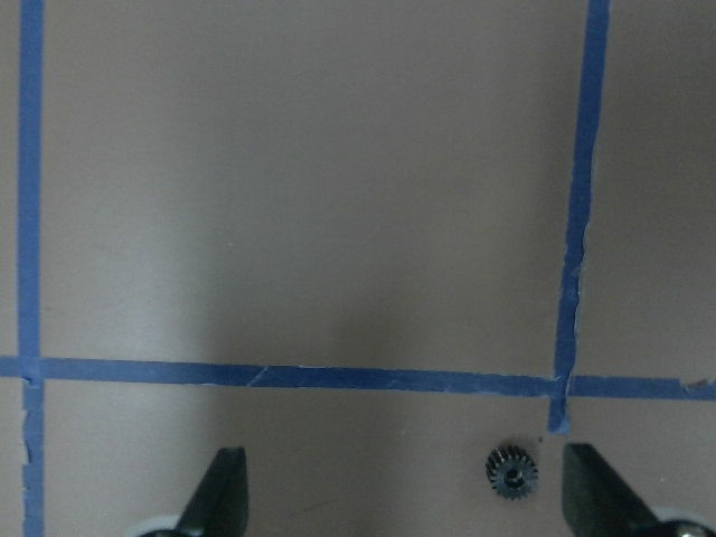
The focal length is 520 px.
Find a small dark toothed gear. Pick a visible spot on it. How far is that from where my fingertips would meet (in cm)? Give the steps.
Where the fingertips would meet: at (401, 456), depth ≈ 16.0 cm
Small dark toothed gear: at (510, 467), depth ≈ 23.8 cm
Ahead = object depth - fingertip depth = 23.8 - 16.0 = 7.8 cm
Right of the fingertips ≈ 5.6 cm
Down from the fingertips ≈ 3.3 cm
Straight-line distance = √(ahead² + right² + down²) = √(7.8² + 5.6² + 3.3²) = 10.2 cm
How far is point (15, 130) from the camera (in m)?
0.228
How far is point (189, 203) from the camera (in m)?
0.232
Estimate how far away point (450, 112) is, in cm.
22.9
